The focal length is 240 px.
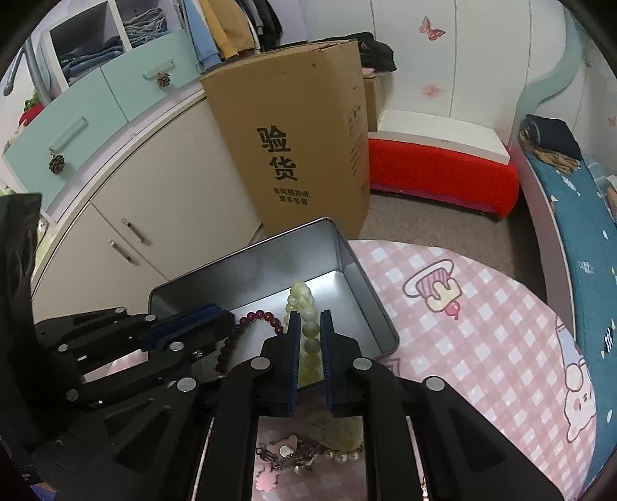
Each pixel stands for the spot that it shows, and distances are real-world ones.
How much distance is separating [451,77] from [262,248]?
1310mm

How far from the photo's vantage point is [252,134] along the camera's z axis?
27.68 inches

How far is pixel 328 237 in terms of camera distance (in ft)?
0.548

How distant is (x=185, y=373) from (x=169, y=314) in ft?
0.289

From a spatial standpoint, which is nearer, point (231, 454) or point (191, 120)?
point (231, 454)

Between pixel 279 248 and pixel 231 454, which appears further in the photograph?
pixel 279 248

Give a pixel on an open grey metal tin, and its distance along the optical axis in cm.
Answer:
(247, 277), 17.4 cm

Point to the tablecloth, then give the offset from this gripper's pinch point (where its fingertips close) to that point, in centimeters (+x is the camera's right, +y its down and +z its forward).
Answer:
[463, 327], offset (12.1, 1.9, 2.6)

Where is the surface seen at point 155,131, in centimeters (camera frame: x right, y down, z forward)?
(-45.5, -37.5, 52.1)

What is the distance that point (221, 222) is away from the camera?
2.968 ft

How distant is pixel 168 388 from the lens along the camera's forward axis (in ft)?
0.202

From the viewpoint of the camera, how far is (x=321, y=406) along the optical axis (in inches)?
5.79

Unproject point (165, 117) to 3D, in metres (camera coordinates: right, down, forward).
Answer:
(-0.445, -0.433, 0.540)

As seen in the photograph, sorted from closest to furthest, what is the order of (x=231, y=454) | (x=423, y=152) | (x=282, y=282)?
(x=231, y=454) → (x=282, y=282) → (x=423, y=152)

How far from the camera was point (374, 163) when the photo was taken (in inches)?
40.61

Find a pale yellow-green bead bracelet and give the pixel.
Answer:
[311,339]

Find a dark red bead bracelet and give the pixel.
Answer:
[258, 314]

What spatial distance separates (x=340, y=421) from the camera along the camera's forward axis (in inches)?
5.25

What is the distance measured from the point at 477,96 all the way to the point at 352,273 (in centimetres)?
133.1

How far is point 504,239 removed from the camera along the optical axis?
0.926 m

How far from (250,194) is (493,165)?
1.093m
